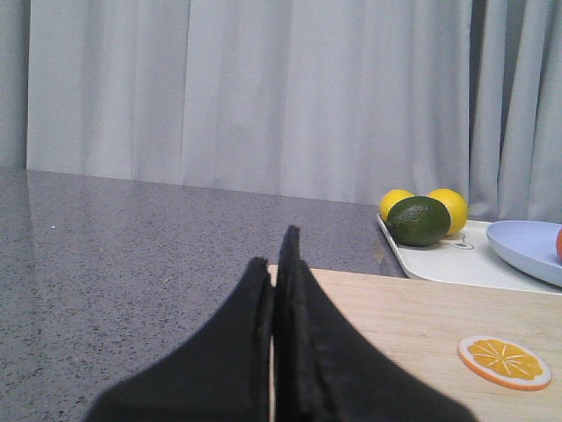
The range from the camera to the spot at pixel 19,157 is 81.1 cm.
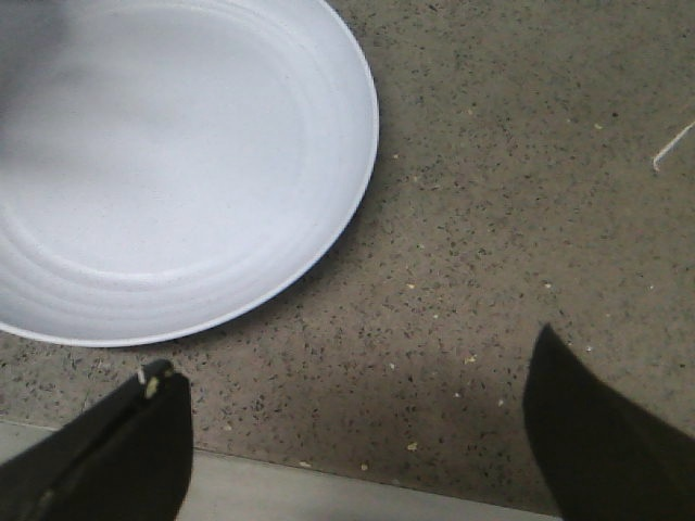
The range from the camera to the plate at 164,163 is 27.2 cm.
